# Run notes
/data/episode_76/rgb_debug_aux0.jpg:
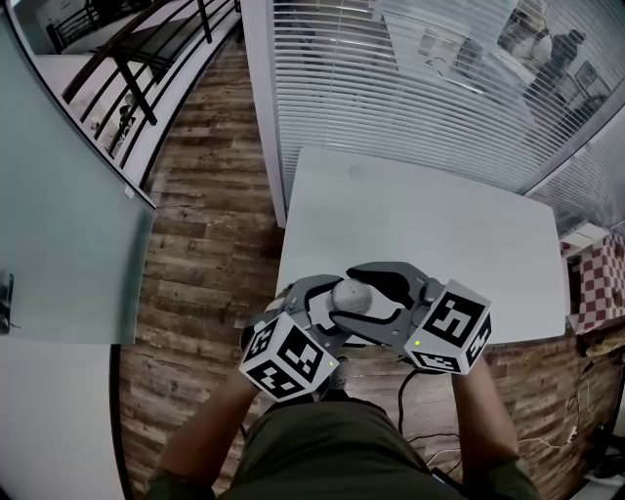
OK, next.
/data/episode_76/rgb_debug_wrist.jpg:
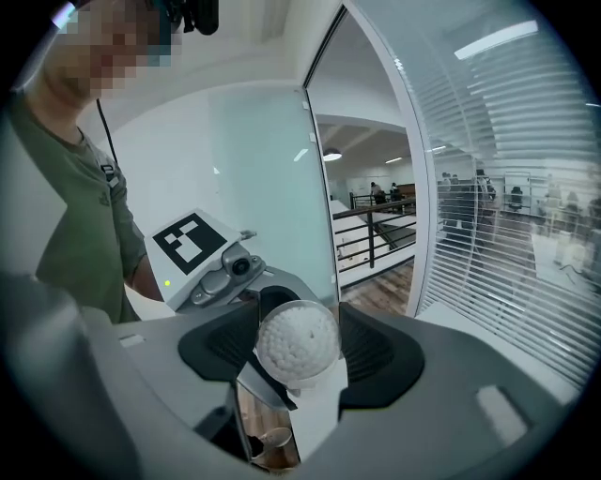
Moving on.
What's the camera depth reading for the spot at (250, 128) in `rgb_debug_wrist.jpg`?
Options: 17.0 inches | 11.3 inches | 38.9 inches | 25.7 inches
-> 38.9 inches
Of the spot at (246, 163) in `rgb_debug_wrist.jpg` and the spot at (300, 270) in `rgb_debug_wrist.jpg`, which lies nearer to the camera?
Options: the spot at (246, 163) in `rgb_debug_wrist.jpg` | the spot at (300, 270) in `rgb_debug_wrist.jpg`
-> the spot at (246, 163) in `rgb_debug_wrist.jpg`
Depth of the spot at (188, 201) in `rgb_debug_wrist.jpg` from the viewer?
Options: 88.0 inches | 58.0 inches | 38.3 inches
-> 38.3 inches
